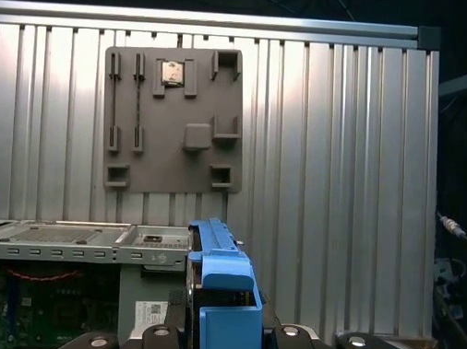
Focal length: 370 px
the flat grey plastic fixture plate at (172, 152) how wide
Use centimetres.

20.2 centimetres

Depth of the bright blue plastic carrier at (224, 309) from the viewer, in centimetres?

11.3 centimetres

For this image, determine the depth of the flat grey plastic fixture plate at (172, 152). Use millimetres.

546 millimetres

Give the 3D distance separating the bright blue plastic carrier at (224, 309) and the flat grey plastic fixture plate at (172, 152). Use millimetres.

440 millimetres

